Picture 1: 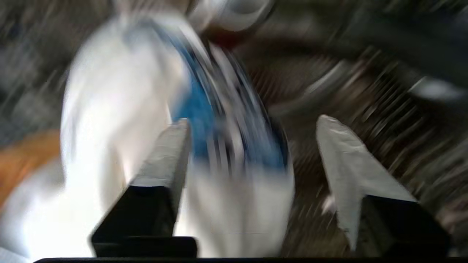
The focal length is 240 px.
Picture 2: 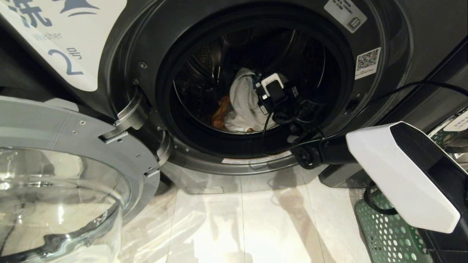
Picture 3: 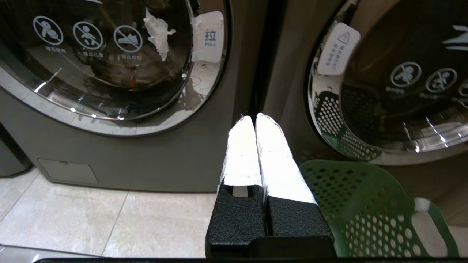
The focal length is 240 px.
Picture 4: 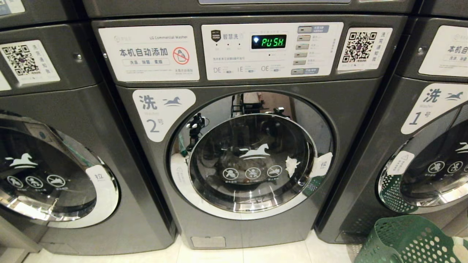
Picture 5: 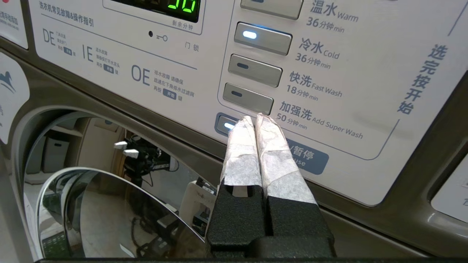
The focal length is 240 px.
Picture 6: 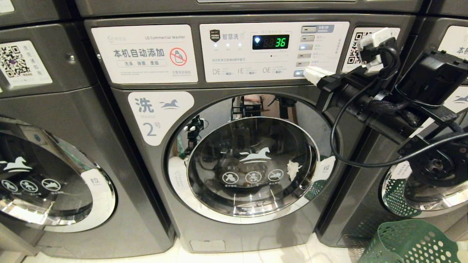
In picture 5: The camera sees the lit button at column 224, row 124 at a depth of 144 millimetres.
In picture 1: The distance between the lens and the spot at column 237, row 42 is 449 millimetres.
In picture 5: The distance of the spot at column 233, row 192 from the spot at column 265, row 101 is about 61 millimetres.
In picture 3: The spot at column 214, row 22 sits 436 millimetres from the camera.
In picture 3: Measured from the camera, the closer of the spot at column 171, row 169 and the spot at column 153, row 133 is the spot at column 153, row 133.
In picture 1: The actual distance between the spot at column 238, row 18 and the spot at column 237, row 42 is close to 42 millimetres.
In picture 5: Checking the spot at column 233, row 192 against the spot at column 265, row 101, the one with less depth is the spot at column 233, row 192.
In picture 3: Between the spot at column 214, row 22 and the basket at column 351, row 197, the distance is 617 millimetres.
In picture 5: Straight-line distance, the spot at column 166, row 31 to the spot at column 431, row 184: 158 millimetres.
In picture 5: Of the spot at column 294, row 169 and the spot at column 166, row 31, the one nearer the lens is the spot at column 294, row 169.
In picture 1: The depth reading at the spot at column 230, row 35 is 451 millimetres.
